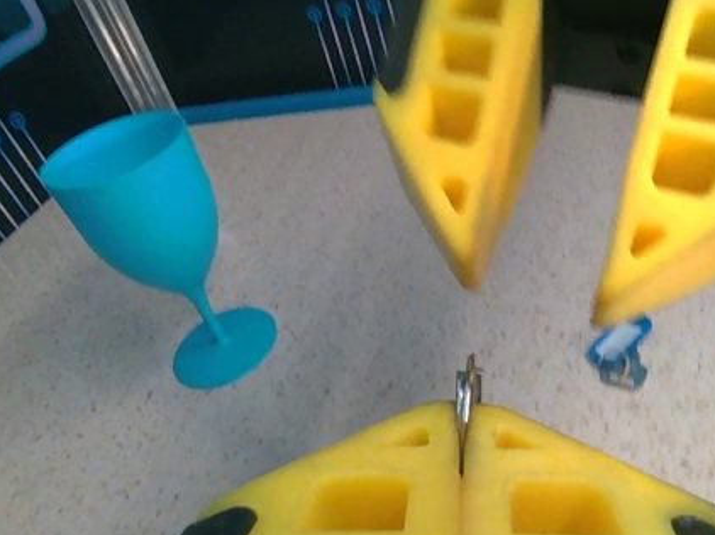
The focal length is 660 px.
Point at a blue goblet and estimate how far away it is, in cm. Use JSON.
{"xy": [127, 182], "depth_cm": 33.9}
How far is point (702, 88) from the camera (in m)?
0.113
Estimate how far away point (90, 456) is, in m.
0.407
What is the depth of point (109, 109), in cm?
80.2
